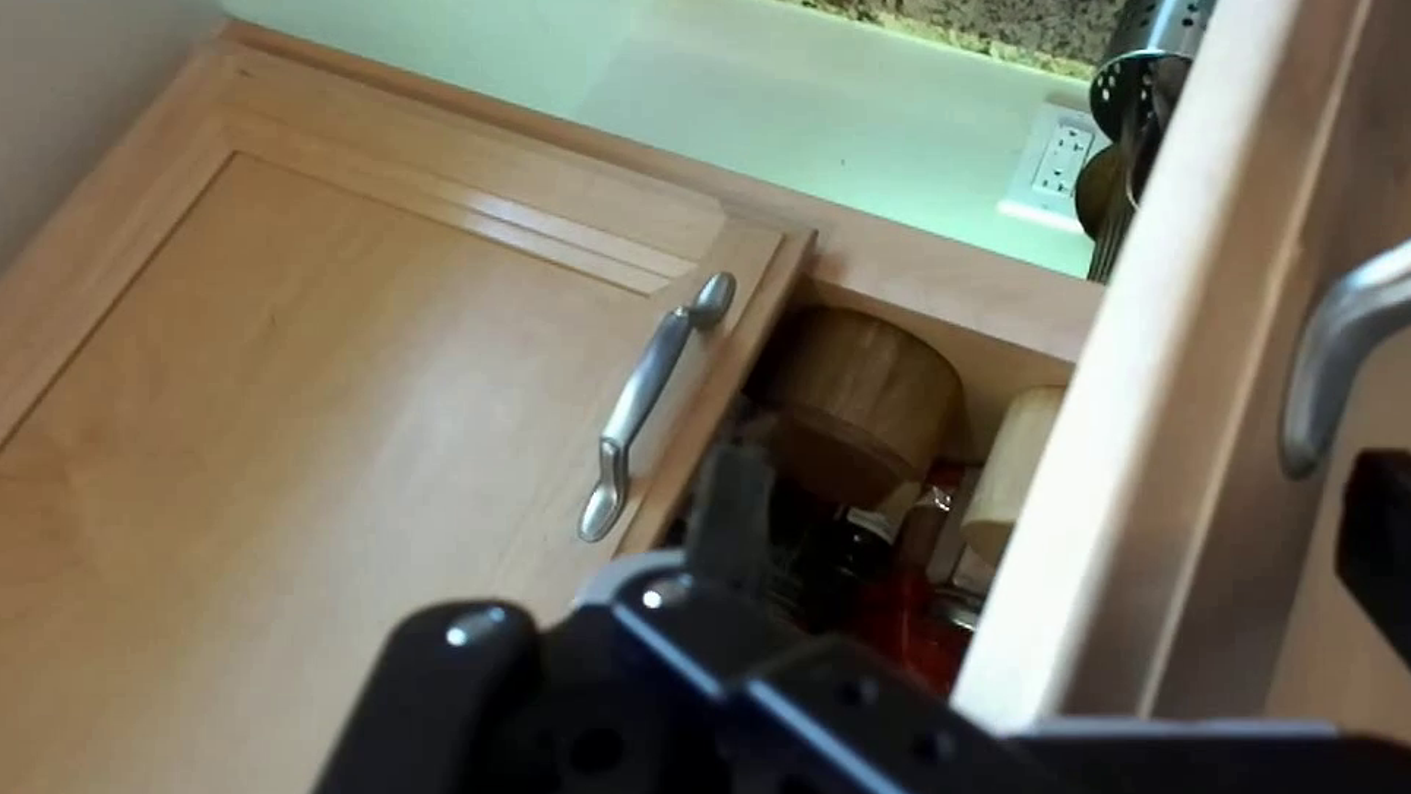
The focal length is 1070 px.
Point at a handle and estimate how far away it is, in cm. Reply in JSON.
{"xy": [702, 310], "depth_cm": 44.9}
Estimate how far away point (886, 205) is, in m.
0.868
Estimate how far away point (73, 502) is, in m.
0.454
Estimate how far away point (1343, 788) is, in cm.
9.0
